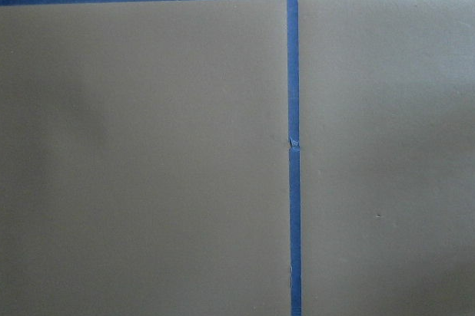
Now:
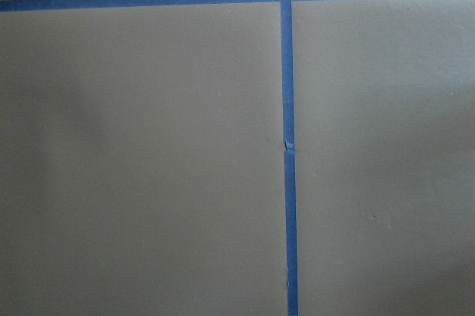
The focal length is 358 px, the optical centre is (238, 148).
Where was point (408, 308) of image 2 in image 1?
[412, 307]
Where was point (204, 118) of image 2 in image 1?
[208, 114]
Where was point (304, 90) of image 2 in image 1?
[310, 87]
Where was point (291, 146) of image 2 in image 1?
[296, 143]
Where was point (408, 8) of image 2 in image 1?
[415, 5]
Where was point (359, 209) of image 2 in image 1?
[364, 208]
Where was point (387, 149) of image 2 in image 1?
[393, 147]
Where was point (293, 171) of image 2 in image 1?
[298, 168]
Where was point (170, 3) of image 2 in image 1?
out of view
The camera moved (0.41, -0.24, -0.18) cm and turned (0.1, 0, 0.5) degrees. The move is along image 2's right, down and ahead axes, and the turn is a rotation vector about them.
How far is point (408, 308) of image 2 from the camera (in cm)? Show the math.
Same point in image 1: (412, 307)
Lens distortion: small
With the camera's turn undone = (412, 307) rotated by (-0.1, 0, -0.5) degrees = (414, 306)
Disparity in x = 414 - 408 = 6 px, too small to triangulate
Estimated depth ~ 34.1 cm
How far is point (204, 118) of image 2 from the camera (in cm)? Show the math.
Same point in image 1: (208, 114)
Lens distortion: small
With the camera's turn undone = (208, 114) rotated by (-0.1, 0, -0.5) degrees = (208, 115)
Disparity in x = 208 - 204 = 4 px, too small to triangulate
Estimated depth ~ 32.2 cm
